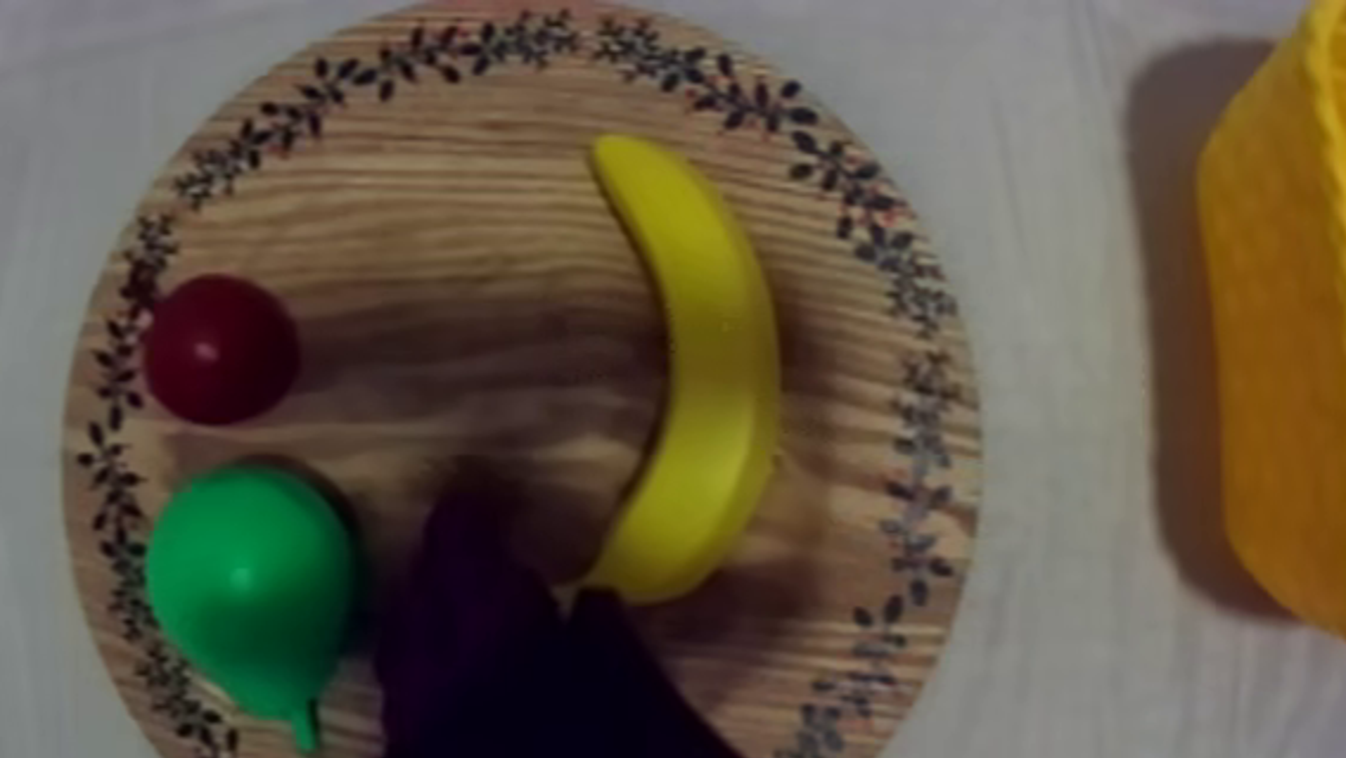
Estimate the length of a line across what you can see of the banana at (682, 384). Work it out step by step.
Physical size ≈ 12.6 cm
Endpoints: (679, 596), (687, 160)
Size in pixels = √((687 - 679)² + (596 - 160)²) = 436 px
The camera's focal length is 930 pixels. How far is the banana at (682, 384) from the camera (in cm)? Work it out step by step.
Depth = focal length · physical size / size in pixels = 930 · 12.6 / 436 = 26.9 cm
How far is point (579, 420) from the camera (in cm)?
28.1
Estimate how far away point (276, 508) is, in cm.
24.2
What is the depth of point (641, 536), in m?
0.254
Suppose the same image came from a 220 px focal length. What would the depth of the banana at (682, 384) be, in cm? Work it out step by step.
Depth = focal length · physical size / size in pixels = 220 · 12.6 / 436 = 6.4 cm
